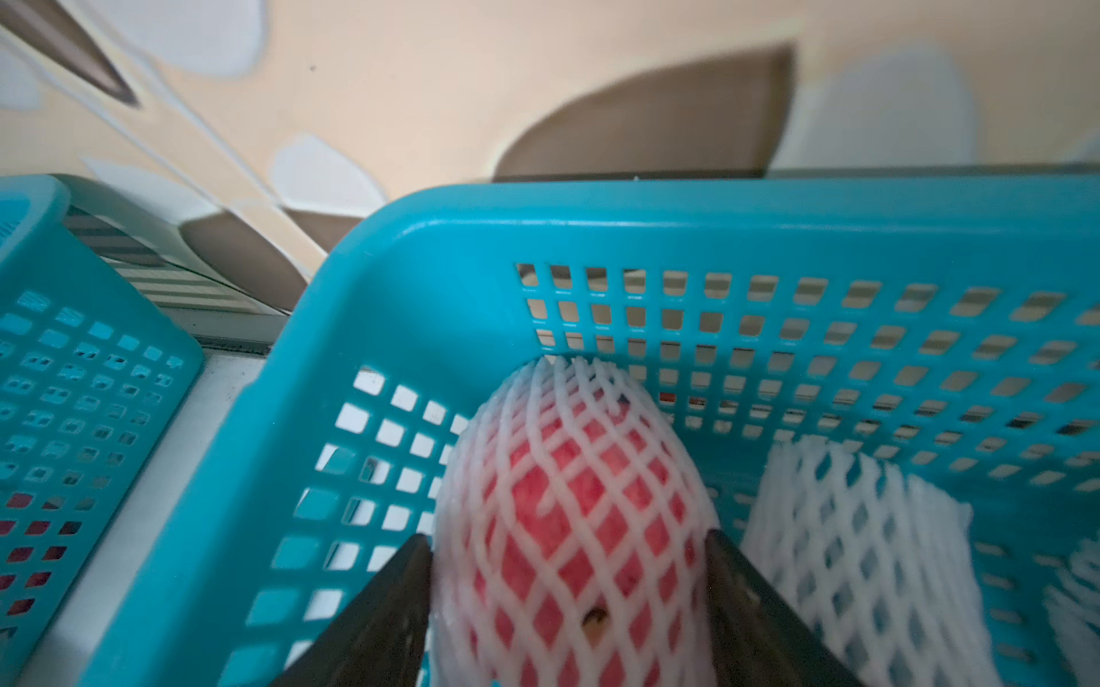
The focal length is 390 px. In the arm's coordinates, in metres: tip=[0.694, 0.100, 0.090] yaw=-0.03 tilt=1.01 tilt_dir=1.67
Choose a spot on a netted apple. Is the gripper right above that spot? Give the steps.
Netted apple: at (572, 476)
Spot straight below the gripper: (561, 556)
Offset right in the picture ≈ 0.006 m
Offset up in the picture ≈ 0.015 m
Picture right, in the arm's axes = (cos(yaw), sin(yaw)) = (cos(-0.03), sin(-0.03)) = (1.000, -0.030)
Picture up, in the arm's axes = (-sin(yaw), cos(yaw)) = (0.030, 1.000)
Move = offset right × picture right + offset up × picture up = 0.006 × (1.000, -0.030) + 0.015 × (0.030, 1.000) = (0.006, 0.015) m
New position = tip + move = (0.694, 0.100) + (0.006, 0.015) = (0.700, 0.115) m
Distance to move = √(0.006² + 0.015²) = 0.016 m
Lined up (within 0.02 m)? 0.016 < 0.02, so yes
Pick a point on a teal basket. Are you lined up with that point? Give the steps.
Teal basket: at (594, 225)
Spot straight below the gripper: (561, 556)
Offset right in the picture ≈ 0.016 m
Offset up in the picture ≈ 0.064 m
Picture right, in the arm's axes = (cos(yaw), sin(yaw)) = (cos(-0.03), sin(-0.03)) = (1.000, -0.030)
Picture up, in the arm's axes = (-sin(yaw), cos(yaw)) = (0.030, 1.000)
Move = offset right × picture right + offset up × picture up = 0.016 × (1.000, -0.030) + 0.064 × (0.030, 1.000) = (0.018, 0.064) m
New position = tip + move = (0.694, 0.100) + (0.018, 0.064) = (0.712, 0.164) m
Distance to move = √(0.018² + 0.064²) = 0.066 m
Lined up (within 0.02 m)? 0.066 ≥ 0.02, so no
